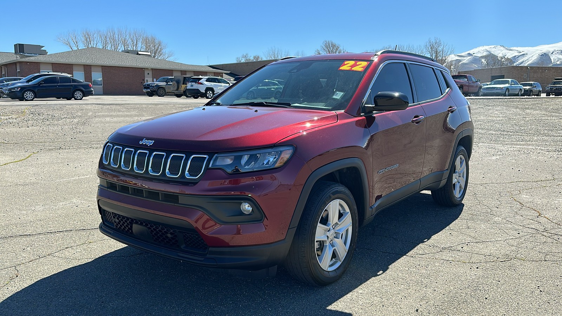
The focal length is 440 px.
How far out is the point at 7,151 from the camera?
31.5ft

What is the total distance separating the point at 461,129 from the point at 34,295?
191 inches

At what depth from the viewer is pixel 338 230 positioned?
344cm

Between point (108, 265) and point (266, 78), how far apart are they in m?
2.37

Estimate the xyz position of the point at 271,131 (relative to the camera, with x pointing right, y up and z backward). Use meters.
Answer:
(-0.07, 0.18, -3.04)

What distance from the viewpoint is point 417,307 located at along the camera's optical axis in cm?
311

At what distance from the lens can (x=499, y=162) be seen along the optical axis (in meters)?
8.73

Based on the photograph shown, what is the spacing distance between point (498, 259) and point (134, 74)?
5042cm

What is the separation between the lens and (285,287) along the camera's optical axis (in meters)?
3.40

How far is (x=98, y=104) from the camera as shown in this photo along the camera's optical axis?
20.5 metres

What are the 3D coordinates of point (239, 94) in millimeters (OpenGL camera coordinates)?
(-432, 653, -4543)

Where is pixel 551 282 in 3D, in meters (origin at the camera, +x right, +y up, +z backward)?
(2.16, -0.99, -3.52)

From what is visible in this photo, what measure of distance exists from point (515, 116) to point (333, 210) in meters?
17.7

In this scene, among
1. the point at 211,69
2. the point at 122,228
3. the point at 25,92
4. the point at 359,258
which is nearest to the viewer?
the point at 122,228

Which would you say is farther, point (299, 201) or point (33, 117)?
point (33, 117)

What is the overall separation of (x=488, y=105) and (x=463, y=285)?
21629 mm

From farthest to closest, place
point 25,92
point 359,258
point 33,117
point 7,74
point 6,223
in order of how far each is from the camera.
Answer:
point 7,74, point 25,92, point 33,117, point 6,223, point 359,258

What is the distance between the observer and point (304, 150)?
10.0 ft

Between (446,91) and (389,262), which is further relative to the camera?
(446,91)

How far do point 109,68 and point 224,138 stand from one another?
49046 millimetres

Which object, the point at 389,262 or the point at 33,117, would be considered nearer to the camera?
the point at 389,262

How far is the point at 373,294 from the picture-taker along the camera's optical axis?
10.9 ft

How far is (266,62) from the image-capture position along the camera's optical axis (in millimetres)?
55406
